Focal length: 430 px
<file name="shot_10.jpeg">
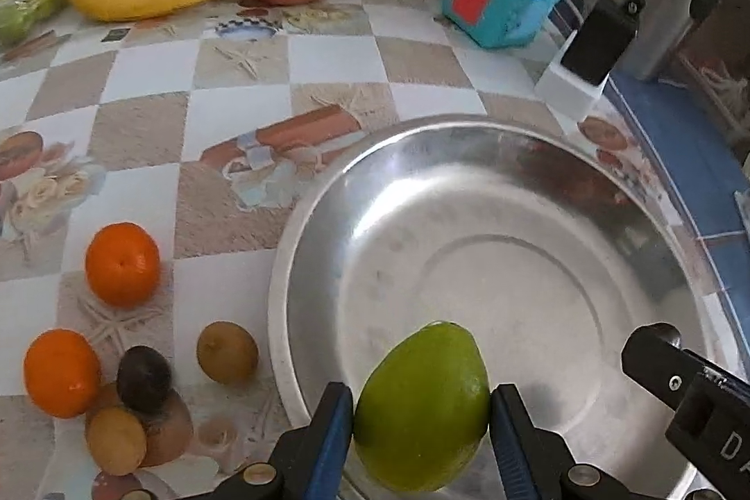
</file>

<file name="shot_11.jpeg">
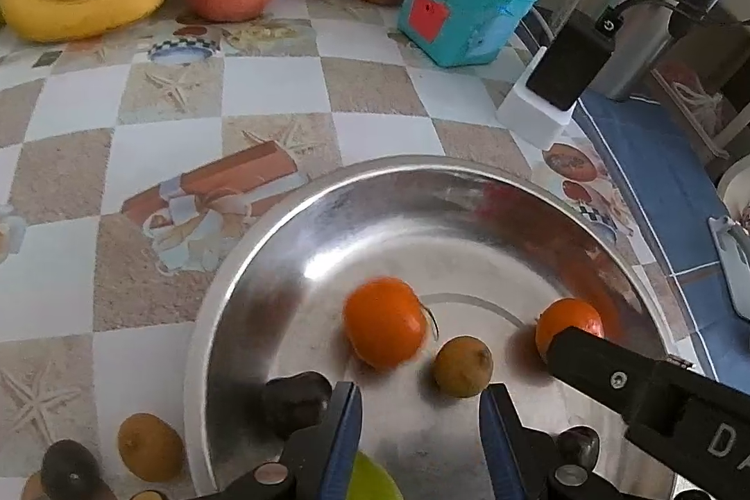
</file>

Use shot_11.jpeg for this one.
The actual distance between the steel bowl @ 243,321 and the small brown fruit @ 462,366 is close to 90 millimeters.
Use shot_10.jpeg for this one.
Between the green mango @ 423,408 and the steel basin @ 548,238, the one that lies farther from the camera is the steel basin.
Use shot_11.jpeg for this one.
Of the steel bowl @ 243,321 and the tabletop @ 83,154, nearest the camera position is the steel bowl.
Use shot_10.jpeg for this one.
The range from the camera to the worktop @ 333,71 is 263 millimeters.
